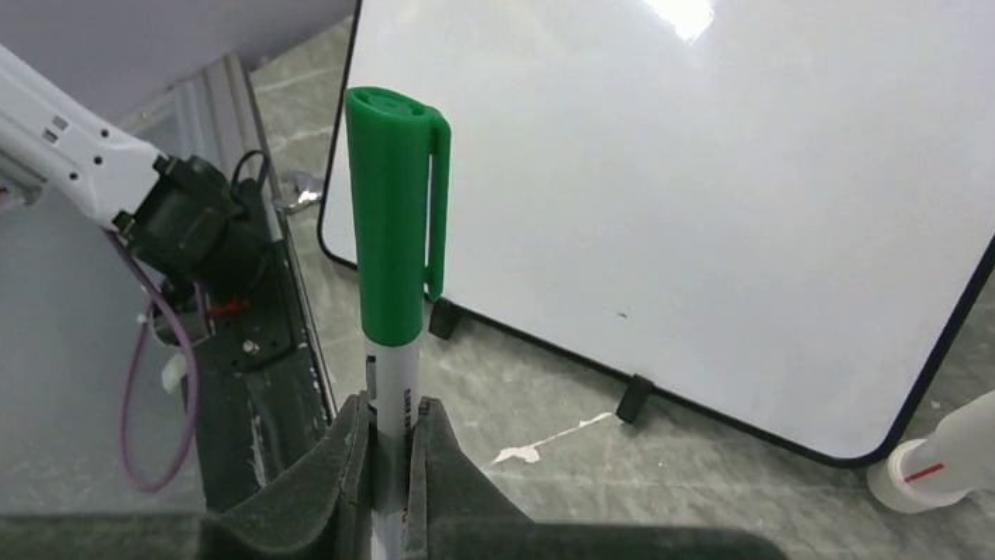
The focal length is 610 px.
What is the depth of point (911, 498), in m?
0.30
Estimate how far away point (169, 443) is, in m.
0.53
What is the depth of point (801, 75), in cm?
31.3
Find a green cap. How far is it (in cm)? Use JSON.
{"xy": [400, 134], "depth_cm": 8.4}
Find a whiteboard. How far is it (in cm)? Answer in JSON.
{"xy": [728, 196], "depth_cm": 34.1}
